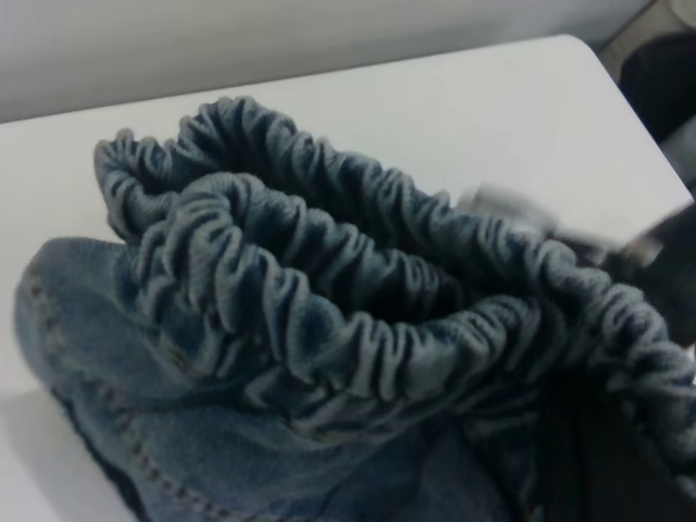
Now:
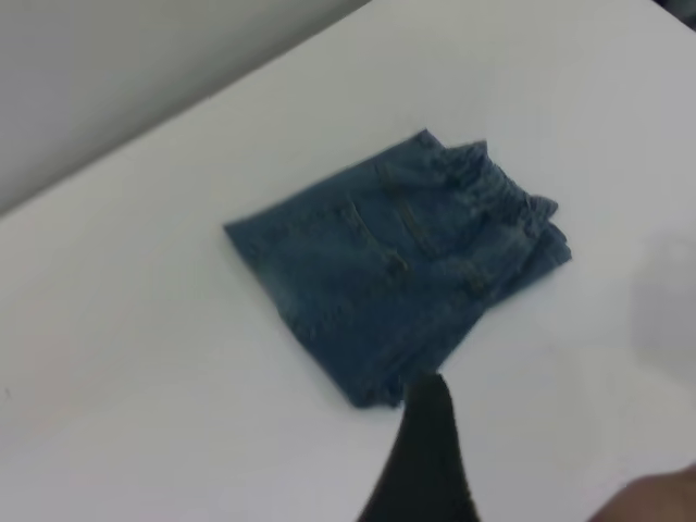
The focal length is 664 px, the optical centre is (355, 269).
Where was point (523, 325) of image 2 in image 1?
out of view
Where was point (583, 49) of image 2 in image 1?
out of view
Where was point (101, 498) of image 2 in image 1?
out of view
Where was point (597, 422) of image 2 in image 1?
out of view
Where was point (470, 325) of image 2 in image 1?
out of view
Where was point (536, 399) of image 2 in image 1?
out of view
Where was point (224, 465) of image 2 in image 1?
out of view
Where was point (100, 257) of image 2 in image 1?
out of view
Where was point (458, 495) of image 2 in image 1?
on the gripper
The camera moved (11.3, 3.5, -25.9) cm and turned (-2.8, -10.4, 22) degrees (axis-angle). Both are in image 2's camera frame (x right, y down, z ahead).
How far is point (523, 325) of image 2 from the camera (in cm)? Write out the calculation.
In image 1: out of view, so can't triangulate
Depth ≈ 53.8 cm
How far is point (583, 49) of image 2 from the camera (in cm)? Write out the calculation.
In image 1: out of view, so can't triangulate
Depth ≈ 69.6 cm
